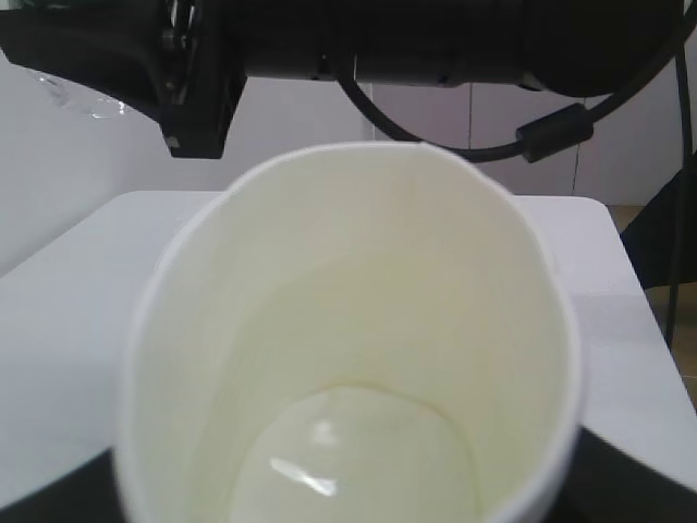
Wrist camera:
Query: am i right that the spot at pixel [648, 373] is further from camera than the spot at pixel [61, 142]
Format: JSON
Result: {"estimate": false}
Query: Depth of the spot at pixel [123, 245] from the viewer, in m? A rough figure will do. Format: JSON
Result: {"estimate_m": 0.57}
Query: Need to know the nearer one: the spot at pixel [603, 406] or the spot at pixel [147, 192]. Format: JSON
Result: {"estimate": "spot at pixel [603, 406]"}
Query: Estimate the camera's range to the spot at pixel [681, 341]. (Unit: m) A rough figure will do. Format: JSON
Result: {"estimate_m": 1.45}
Query: Please report the distance between the lens and the spot at pixel [89, 245]. (Unit: m) A rough figure will do. Format: JSON
Result: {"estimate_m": 0.57}
Query: Roughly how far is the spot at pixel [603, 406] from the spot at pixel [681, 341] in the actual scene, in m? A rough figure will do. Format: JSON
Result: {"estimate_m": 1.34}
